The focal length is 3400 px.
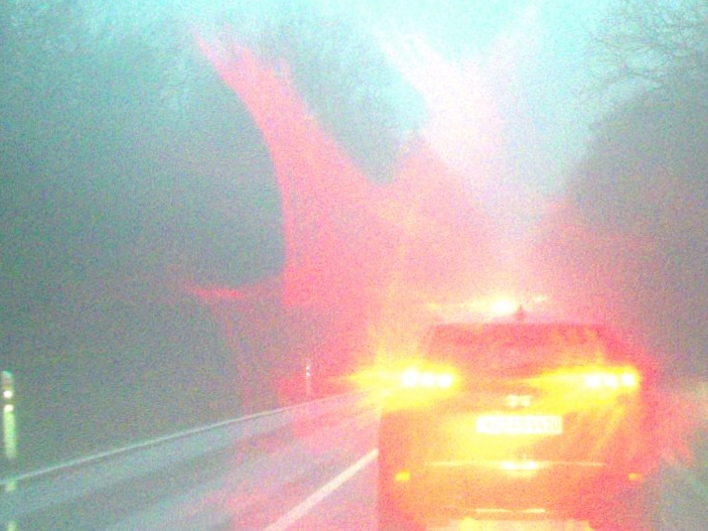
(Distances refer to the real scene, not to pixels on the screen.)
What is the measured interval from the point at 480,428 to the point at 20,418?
758 inches

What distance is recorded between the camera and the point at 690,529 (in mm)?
19814

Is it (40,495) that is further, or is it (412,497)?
(40,495)

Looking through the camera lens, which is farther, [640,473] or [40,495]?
[40,495]

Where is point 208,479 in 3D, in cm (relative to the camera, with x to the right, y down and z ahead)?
(-85, 123, 1981)

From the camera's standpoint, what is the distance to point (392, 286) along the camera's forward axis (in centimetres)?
1986

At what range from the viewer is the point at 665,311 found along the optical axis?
783 inches

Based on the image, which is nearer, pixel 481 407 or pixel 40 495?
pixel 481 407

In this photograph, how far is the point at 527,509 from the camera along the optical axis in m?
19.8

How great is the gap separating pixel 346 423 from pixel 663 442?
186cm

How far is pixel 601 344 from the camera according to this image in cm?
1984

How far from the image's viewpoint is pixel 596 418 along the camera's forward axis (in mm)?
19777

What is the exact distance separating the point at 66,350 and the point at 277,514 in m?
19.0

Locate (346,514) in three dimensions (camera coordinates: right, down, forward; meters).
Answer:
(-0.05, 1.45, 19.91)

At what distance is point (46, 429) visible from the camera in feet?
127

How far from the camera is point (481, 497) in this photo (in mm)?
19834

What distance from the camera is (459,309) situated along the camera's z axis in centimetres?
1998

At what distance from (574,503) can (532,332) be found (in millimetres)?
1061

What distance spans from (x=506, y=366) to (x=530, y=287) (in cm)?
49

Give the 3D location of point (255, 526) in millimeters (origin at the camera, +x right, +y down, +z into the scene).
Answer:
(-580, 1526, 20086)

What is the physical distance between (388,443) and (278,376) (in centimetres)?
75
